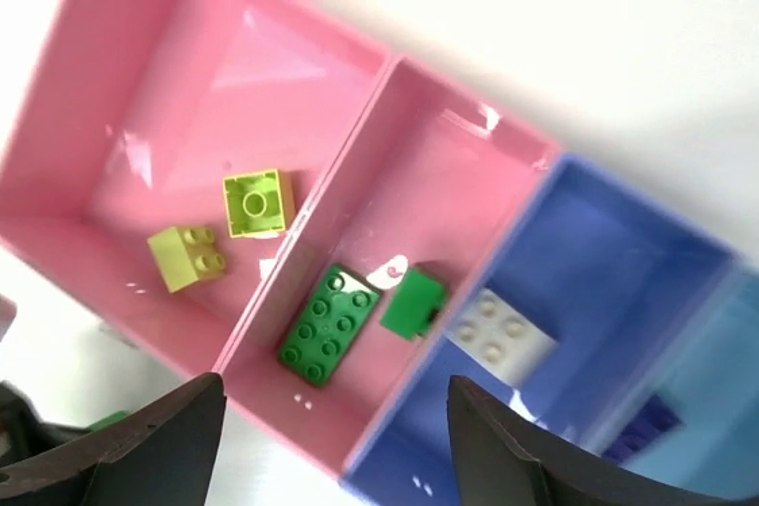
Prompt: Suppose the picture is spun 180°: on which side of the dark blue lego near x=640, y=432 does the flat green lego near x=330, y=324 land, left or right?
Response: Right.

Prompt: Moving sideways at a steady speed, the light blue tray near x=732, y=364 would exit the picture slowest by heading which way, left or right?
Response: Left.

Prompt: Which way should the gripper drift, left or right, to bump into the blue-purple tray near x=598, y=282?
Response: Right.

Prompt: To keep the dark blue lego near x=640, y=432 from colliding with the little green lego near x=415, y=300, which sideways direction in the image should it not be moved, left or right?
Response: Left.

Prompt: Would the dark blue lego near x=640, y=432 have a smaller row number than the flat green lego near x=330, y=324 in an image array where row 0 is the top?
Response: No.

